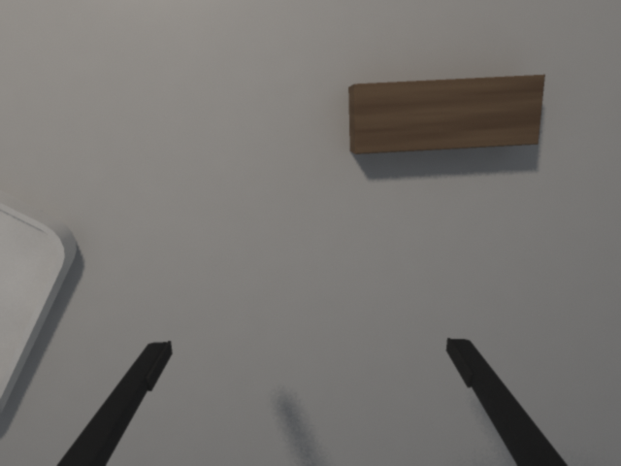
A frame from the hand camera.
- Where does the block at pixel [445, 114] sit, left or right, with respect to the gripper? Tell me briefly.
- The block at pixel [445, 114] lies to the gripper's right.
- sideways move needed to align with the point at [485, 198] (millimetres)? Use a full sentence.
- Lining my fingers up with the point at [485, 198] takes a sideways move of 96 mm to the right.
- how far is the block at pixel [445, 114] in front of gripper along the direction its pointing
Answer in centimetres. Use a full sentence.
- The along-axis distance from the fingertips to the block at pixel [445, 114] works out to 7.2 cm.
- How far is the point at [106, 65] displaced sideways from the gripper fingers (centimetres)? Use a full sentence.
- The lateral shift required before the jaws line up with the point at [106, 65] is 9.6 cm to the left.
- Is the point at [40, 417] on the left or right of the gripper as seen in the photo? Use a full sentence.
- With respect to the fingers, the point at [40, 417] is located on the left.
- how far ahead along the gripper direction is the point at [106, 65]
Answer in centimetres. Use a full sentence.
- In the pointing direction, the distance still to close between the jaws and the point at [106, 65] is 8.8 cm.
